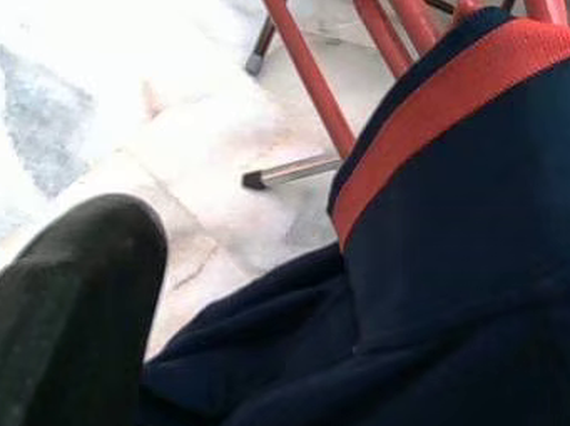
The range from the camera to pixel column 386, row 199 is 0.163 m.
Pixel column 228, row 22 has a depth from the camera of 1.124 m.
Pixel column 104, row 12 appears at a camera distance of 1.036 m.
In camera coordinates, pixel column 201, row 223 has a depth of 0.927 m.
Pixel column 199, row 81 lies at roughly 1.042 m from the camera.
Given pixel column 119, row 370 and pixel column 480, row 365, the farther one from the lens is pixel column 480, row 365.
